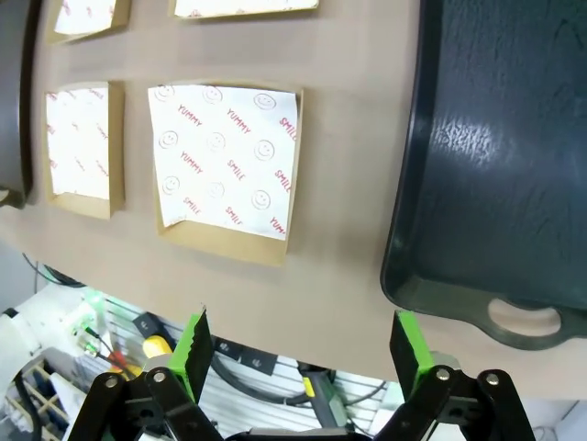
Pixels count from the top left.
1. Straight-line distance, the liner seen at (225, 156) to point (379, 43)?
Best guess: 16.2 cm.
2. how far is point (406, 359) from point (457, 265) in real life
My estimate is 17.0 cm.
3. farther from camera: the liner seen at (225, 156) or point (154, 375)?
Farther: the liner seen at (225, 156)
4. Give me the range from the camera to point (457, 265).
It's 25.4 cm away.
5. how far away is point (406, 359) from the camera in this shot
I'd say 11.3 cm.
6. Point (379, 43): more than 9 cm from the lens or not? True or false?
True
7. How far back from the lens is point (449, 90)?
I'd estimate 21.4 cm.
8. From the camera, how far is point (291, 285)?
That's 31.1 cm.
